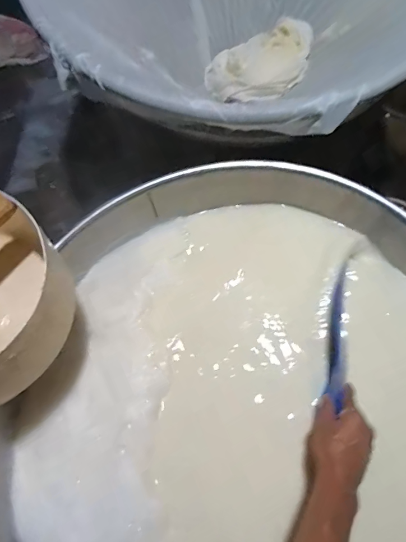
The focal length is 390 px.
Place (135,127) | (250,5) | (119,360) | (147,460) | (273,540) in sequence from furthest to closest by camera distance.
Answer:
(135,127) > (250,5) > (119,360) > (147,460) > (273,540)

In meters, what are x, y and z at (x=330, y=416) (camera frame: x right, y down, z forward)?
(0.191, 0.214, 0.583)

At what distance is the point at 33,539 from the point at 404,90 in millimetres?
1743

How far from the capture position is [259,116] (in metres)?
0.60

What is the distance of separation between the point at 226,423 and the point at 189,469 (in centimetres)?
8.8

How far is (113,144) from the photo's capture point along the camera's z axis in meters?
1.81

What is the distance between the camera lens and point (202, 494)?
25.42 inches

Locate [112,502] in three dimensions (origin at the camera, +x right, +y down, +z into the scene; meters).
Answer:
(-0.133, 0.349, 0.644)

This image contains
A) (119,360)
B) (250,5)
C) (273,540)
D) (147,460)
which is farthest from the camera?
(250,5)

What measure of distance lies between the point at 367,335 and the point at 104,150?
1465 millimetres

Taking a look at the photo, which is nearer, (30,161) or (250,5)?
(250,5)

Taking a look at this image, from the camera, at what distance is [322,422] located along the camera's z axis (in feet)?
1.91

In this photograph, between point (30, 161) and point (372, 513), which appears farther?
point (30, 161)

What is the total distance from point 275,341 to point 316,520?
0.31 m

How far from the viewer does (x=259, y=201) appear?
2.631ft

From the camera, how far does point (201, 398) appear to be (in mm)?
705

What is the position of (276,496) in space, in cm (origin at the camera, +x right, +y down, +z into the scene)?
(11.8, 34.9, 63.0)

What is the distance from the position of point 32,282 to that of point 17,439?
26.6 cm

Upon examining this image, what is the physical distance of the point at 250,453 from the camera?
25.98 inches

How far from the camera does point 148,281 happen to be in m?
0.78

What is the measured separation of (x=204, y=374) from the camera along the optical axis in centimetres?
72.3

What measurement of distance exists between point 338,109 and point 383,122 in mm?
1157
